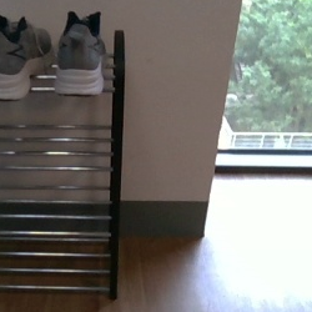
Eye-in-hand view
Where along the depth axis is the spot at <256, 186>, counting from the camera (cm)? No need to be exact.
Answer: Approx. 159 centimetres.
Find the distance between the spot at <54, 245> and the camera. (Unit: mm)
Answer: Approx. 1229 millimetres.
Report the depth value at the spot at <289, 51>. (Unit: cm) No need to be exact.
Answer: Approx. 153 centimetres.
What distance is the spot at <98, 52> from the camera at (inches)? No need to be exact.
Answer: Approx. 35 inches.
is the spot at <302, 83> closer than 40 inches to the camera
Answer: No.
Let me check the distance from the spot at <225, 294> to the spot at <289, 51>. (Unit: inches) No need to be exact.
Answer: Approx. 29 inches.
